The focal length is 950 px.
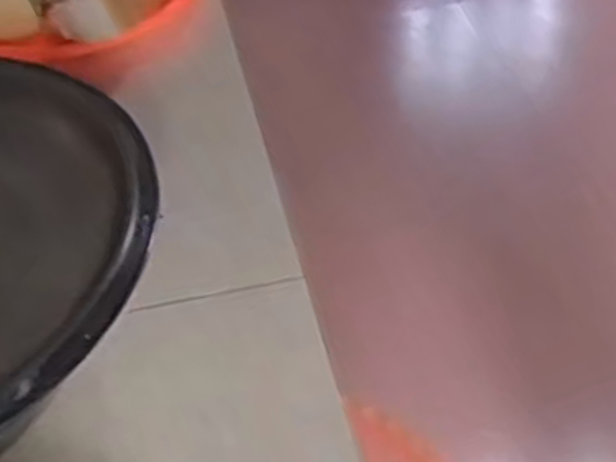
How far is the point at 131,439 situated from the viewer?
19.84 inches

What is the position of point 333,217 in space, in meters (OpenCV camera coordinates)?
(0.051, -0.028, 1.906)

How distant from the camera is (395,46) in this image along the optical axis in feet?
6.768

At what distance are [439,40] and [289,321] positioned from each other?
169.9 centimetres

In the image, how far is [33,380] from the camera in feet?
1.351

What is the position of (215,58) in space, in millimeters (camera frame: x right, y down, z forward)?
(-72, -134, 735)

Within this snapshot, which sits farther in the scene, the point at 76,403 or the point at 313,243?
the point at 313,243

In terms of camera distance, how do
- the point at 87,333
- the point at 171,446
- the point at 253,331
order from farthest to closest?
the point at 253,331, the point at 171,446, the point at 87,333

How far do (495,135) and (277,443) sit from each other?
147.0 centimetres

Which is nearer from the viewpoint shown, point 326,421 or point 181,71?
point 326,421

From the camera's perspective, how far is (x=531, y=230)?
200.9cm

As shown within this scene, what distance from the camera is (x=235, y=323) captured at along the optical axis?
0.557 metres

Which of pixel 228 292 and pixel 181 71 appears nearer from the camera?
pixel 228 292

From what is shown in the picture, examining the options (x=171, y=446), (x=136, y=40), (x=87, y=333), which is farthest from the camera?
(x=136, y=40)

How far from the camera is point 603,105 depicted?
1843 millimetres

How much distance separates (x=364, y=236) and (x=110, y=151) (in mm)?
1435

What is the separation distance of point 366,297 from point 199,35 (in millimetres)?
1309

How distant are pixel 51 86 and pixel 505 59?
151.4 centimetres

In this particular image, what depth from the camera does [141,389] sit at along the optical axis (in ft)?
1.716

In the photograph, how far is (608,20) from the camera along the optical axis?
173.2 centimetres

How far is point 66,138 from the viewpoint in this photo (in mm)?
553

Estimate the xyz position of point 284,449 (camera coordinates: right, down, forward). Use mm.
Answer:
(-12, 113, 495)

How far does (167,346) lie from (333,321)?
1.443 m
